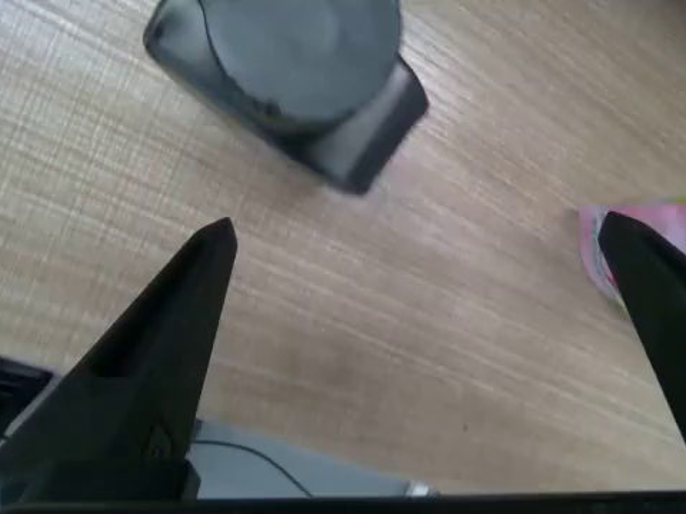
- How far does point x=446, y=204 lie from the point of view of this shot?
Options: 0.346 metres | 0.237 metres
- 0.237 metres
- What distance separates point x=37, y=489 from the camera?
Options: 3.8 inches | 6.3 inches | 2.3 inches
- 2.3 inches
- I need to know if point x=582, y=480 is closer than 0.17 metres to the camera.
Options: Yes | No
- No
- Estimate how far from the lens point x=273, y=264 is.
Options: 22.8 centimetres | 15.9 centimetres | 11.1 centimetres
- 22.8 centimetres
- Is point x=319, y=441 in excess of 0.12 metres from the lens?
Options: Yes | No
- Yes
